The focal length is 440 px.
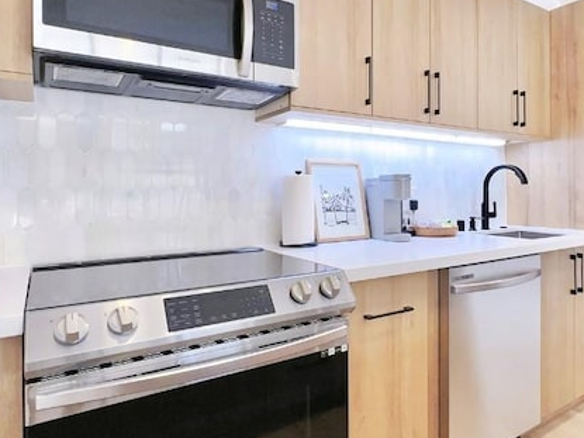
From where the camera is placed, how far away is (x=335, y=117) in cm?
172

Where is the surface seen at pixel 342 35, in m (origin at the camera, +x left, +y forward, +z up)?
(-0.20, 1.66, 0.72)

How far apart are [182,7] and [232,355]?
1010 millimetres

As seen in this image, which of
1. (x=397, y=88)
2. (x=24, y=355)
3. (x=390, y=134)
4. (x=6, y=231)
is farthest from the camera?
(x=390, y=134)

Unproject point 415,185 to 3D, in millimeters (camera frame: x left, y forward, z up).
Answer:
(-687, 2338, 188)

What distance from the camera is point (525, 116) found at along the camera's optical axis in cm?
231

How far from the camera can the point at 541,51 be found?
7.77 ft

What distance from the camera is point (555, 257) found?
6.64ft

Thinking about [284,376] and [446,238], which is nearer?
[284,376]

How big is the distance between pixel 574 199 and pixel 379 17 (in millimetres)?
1618

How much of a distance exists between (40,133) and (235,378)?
3.33ft

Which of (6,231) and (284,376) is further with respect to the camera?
(6,231)

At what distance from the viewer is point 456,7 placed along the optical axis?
1963 millimetres

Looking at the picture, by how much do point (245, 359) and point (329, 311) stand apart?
268 mm

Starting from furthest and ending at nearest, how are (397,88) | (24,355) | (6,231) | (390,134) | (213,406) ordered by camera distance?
(390,134)
(397,88)
(6,231)
(213,406)
(24,355)

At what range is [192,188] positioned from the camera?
1729mm

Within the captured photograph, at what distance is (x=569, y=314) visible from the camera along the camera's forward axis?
2102 millimetres

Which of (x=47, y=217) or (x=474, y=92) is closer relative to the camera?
(x=47, y=217)

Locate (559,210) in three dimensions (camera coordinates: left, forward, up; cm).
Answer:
(-162, 248, 5)

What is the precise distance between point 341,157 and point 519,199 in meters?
1.41

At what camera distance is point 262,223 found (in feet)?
6.15

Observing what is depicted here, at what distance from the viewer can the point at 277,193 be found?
6.27 ft

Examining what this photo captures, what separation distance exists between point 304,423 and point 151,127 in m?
1.12
